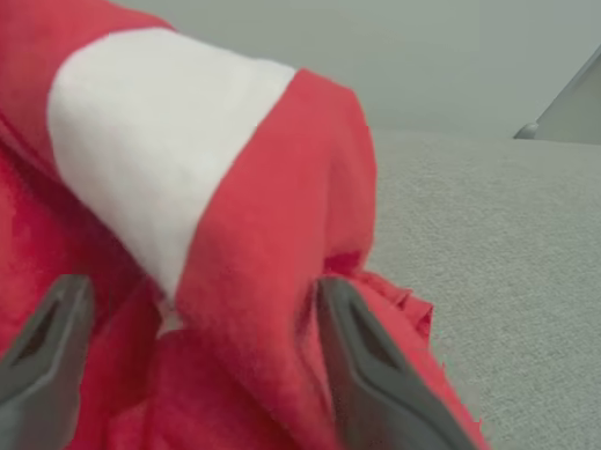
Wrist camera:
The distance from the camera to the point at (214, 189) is one hundred three millimetres.
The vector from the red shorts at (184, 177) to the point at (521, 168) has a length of four hundred nineteen millimetres.
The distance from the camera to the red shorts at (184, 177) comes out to one hundred three millimetres.
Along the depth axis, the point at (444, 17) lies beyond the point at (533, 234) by three hundred eighty-nine millimetres.
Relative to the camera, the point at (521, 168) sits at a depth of four hundred seventy-seven millimetres.
